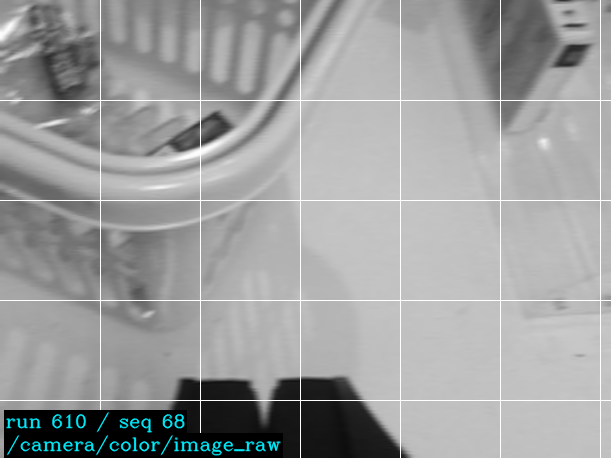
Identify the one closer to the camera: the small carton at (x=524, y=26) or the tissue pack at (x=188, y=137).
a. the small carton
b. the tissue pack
b.
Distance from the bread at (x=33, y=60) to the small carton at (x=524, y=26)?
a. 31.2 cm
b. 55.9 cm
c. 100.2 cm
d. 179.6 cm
a.
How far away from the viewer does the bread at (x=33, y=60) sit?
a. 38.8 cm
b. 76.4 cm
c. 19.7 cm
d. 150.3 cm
a.
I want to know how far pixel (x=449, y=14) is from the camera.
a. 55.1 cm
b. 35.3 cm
a.
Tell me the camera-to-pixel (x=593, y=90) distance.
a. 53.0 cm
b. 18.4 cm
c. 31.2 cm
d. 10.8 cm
a.
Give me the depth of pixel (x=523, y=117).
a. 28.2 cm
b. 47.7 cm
b.
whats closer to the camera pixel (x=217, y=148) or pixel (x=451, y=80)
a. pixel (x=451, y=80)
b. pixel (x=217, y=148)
b.
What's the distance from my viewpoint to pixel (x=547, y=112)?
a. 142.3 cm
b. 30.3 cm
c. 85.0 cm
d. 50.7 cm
d.
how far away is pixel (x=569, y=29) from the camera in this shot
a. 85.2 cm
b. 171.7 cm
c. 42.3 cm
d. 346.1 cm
c.
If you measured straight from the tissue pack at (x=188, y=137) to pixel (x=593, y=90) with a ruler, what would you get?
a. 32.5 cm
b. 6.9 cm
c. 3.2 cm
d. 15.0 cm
a.
